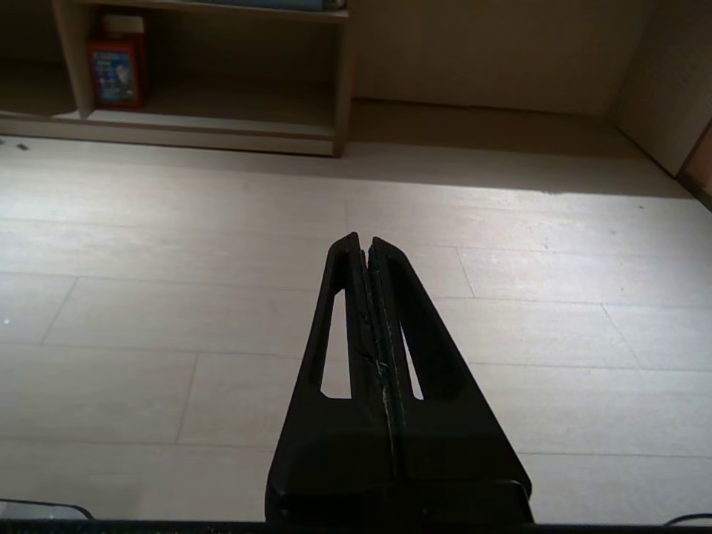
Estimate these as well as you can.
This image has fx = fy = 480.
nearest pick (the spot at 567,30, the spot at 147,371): the spot at 147,371
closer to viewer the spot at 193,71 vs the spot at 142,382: the spot at 142,382
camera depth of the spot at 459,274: 46.1 inches
